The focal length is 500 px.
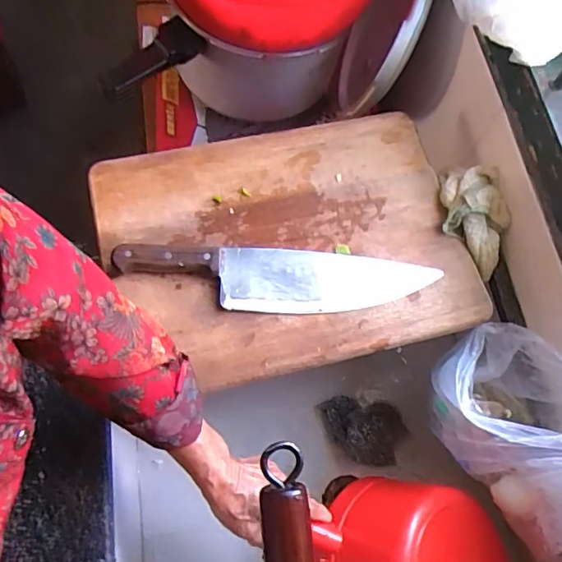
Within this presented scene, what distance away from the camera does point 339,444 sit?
65.8cm

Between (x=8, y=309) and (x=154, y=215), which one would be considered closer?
(x=8, y=309)

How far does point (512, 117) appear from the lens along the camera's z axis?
558mm

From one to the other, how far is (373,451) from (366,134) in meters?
0.409

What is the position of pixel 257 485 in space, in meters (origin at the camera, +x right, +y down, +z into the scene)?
(-0.023, 0.198, 0.482)

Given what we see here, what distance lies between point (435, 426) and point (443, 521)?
3.93 inches

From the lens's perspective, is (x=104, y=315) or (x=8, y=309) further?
(x=104, y=315)

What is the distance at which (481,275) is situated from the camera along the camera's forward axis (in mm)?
580

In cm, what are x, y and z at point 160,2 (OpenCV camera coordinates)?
(-22.2, -51.4, 91.8)

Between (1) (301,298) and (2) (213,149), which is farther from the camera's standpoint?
(2) (213,149)

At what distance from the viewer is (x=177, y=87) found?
32.16 inches

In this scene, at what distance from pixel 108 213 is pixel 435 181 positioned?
1.258 feet

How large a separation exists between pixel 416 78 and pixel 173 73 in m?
0.394

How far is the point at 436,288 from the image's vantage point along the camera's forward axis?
546mm

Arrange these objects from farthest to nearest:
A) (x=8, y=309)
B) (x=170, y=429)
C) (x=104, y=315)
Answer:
(x=170, y=429) → (x=104, y=315) → (x=8, y=309)

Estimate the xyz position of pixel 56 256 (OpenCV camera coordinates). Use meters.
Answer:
(-0.149, -0.016, 0.331)

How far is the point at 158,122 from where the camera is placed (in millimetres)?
814

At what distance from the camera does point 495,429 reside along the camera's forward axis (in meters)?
0.462

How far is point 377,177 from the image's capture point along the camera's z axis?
599mm

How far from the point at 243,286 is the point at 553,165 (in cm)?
34.5

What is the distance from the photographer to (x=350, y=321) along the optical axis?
1.722ft

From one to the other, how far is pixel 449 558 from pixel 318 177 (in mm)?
428

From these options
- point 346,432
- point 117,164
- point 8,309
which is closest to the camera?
point 8,309
